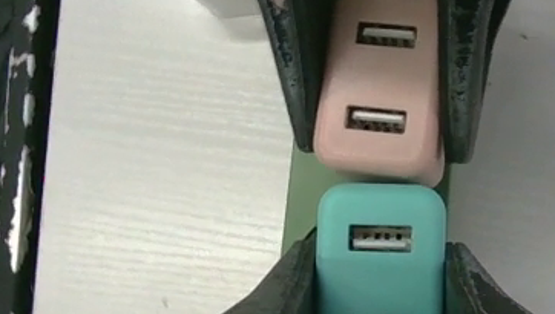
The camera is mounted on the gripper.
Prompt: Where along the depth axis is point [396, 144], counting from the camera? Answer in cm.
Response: 13.3

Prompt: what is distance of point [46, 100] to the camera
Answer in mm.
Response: 267

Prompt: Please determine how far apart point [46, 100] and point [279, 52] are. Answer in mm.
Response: 162

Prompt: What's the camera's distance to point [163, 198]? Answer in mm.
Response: 256

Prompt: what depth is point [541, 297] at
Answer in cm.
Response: 22.1

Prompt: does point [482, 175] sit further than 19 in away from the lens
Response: no

